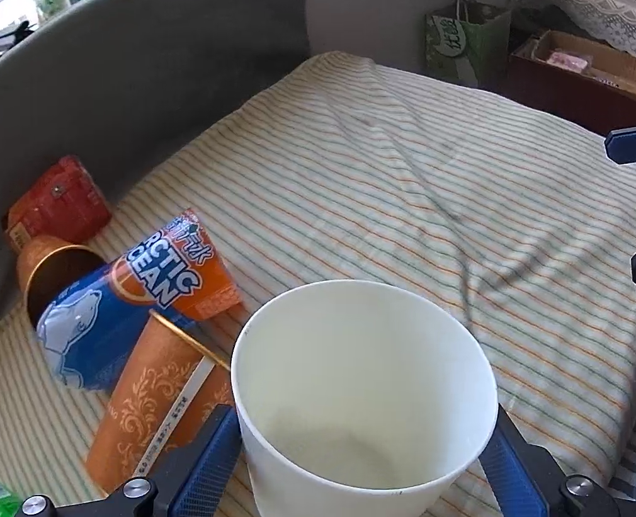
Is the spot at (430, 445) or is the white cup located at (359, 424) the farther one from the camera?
The white cup located at (359, 424), it's more distant.

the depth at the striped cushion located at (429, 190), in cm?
Estimated at 27.3 centimetres.

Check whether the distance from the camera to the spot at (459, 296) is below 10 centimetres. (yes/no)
No

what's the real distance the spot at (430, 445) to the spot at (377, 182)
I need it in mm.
About 205 millimetres apart.

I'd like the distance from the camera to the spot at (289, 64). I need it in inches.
19.0 inches from the camera.

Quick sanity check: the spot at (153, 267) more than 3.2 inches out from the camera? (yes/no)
Yes

